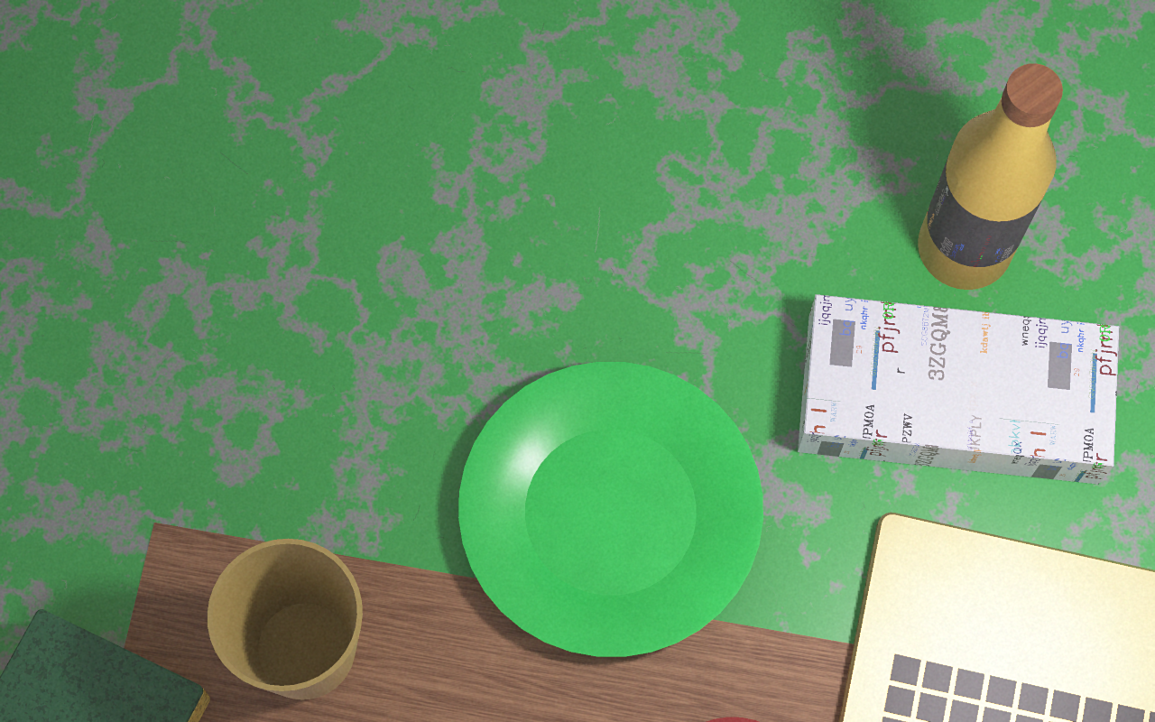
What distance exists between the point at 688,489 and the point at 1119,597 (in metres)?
0.264

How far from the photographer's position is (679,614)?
53.98 inches

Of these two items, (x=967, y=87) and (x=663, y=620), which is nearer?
(x=663, y=620)

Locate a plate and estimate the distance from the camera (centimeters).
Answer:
[611, 509], 140.1 centimeters

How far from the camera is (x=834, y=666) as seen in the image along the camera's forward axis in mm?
1375

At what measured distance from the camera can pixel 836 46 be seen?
150.4 cm

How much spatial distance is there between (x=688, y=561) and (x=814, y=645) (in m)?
0.090

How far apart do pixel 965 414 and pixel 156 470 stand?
0.491 metres

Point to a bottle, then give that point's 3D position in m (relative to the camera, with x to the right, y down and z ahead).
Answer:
[993, 183], at (0.235, -0.100, 1.308)

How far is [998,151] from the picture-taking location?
1289 millimetres

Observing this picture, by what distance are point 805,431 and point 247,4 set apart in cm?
46.6

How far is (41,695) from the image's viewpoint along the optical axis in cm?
133.6

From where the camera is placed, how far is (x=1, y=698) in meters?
1.335

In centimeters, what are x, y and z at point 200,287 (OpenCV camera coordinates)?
(-23.6, -4.6, 145.0)

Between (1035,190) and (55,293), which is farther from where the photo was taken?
(55,293)

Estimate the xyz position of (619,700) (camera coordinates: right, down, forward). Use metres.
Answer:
(0.025, 0.201, 1.368)

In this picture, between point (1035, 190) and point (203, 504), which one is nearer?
point (1035, 190)

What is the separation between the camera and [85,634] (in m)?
1.347

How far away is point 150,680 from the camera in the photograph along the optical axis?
133.8cm
